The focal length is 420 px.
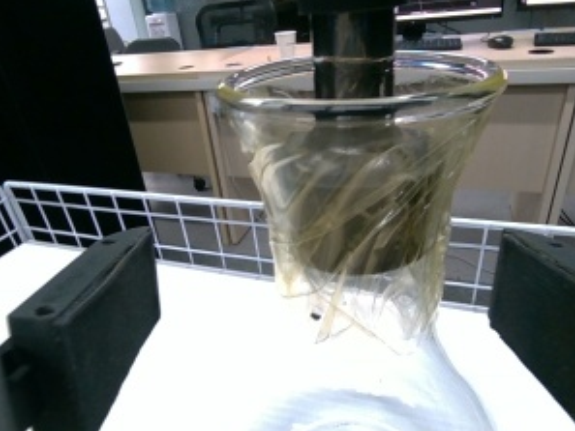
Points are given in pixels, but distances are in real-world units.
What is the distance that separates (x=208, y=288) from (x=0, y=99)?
4.050 ft

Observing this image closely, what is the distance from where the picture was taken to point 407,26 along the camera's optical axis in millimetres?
1585

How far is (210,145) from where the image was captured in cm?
165.1

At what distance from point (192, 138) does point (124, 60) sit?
26.96 inches

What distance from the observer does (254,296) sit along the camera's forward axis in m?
0.25

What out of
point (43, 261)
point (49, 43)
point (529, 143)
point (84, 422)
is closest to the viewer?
point (84, 422)

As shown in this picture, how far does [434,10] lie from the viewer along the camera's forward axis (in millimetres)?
1526

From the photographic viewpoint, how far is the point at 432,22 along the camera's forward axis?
1.55 metres

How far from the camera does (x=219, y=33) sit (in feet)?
8.89

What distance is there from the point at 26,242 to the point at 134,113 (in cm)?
149.0

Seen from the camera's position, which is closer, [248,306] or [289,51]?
[248,306]

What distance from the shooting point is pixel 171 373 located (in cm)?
20.2

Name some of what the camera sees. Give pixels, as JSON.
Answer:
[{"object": "black stopper", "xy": [351, 33]}]

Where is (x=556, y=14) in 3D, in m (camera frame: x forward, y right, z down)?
(1.554, 0.995, -0.744)

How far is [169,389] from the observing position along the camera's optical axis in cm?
19.3

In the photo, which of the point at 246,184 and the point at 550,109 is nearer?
the point at 550,109

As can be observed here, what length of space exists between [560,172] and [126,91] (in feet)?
5.10

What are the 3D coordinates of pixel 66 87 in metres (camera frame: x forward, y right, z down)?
(1.170, -0.616, -0.357)
